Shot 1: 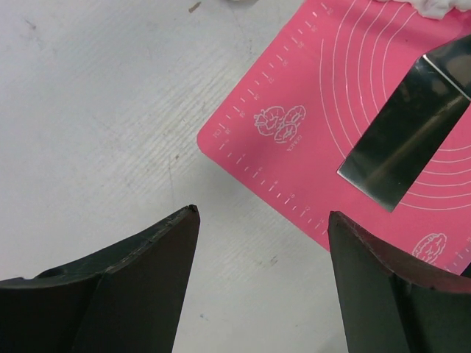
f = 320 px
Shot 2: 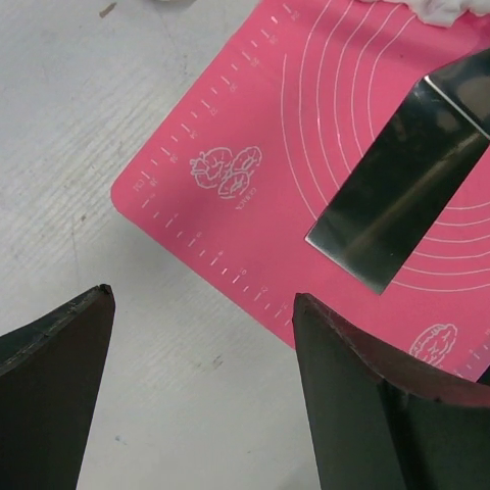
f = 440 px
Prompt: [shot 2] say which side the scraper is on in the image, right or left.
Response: Right.

